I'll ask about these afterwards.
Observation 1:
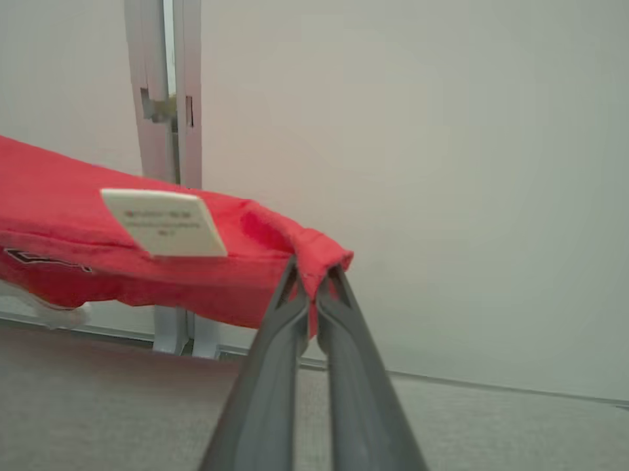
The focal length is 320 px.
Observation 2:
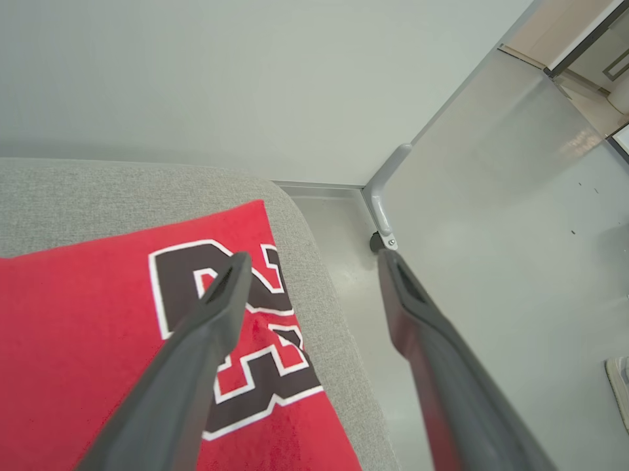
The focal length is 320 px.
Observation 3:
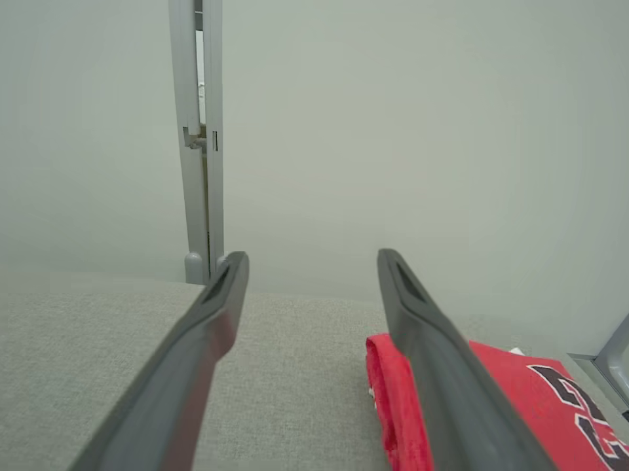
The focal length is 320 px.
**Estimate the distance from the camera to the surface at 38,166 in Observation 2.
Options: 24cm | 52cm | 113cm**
24cm

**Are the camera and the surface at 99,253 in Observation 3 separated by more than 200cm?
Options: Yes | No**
No

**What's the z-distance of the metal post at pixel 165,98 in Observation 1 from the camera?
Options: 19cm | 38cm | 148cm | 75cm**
38cm

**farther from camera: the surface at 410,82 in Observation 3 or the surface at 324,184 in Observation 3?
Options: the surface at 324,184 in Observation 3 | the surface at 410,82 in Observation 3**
the surface at 324,184 in Observation 3

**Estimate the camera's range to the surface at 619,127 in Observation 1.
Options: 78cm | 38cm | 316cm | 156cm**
38cm

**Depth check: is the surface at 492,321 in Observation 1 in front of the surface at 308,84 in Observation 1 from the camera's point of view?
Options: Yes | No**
No

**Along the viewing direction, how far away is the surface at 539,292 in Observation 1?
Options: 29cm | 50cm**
50cm

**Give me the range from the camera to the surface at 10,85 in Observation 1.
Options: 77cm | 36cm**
36cm

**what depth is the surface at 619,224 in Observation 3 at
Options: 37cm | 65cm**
65cm

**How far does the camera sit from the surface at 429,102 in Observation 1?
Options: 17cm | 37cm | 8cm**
37cm

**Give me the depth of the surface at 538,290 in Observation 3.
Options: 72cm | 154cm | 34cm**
72cm

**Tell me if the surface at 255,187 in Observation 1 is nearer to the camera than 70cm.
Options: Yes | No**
Yes

